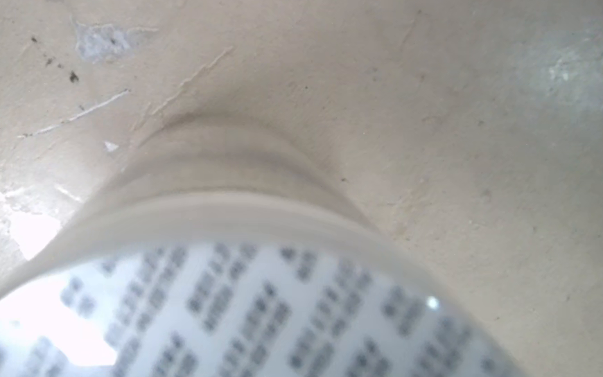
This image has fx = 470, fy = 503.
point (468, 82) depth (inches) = 6.9
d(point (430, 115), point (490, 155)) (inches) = 1.0
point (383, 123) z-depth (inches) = 6.8
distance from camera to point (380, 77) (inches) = 6.7
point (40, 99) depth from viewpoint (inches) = 5.9
